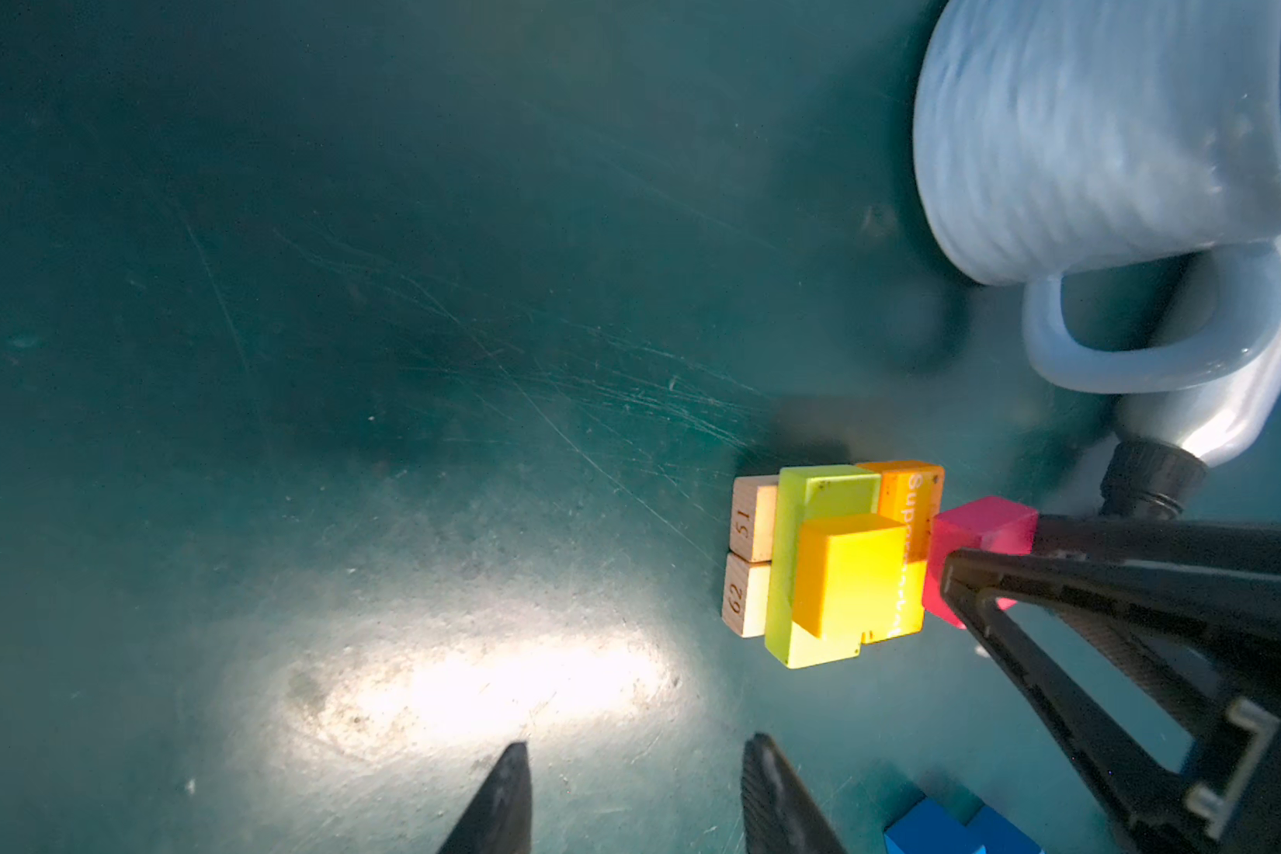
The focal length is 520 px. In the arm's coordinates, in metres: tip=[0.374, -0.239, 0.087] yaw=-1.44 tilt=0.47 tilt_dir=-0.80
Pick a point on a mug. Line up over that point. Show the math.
Mug: pixel (1154, 97)
Going straight down, the gripper lands at: (538, 594)
Error right in the picture ≈ 0.135 m
Error up in the picture ≈ 0.123 m
Picture right, in the arm's axes = (cos(yaw), sin(yaw)) = (cos(-1.44), sin(-1.44)) = (0.130, -0.991)
Picture up, in the arm's axes = (-sin(yaw), cos(yaw)) = (0.991, 0.130)
Move = error right × picture right + error up × picture up = 0.135 × (0.130, -0.991) + 0.123 × (0.991, 0.130) = (0.139, -0.118) m
Target = tip + move = (0.374, -0.239) + (0.139, -0.118) = (0.513, -0.357) m
Distance to move = √(0.139² + (-0.118)²) = 0.182 m
Lined up before the move (within 0.02 m)? 0.182 ≥ 0.02, so no
